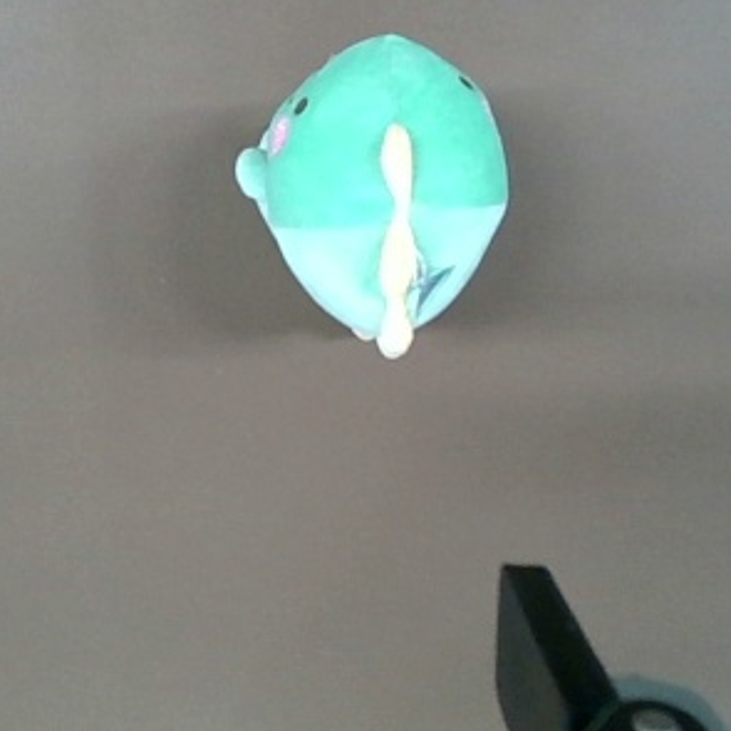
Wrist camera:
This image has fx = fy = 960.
To grasp the green plush dinosaur at pixel <372, 174>, what opening width is needed?
=> 0.103 m
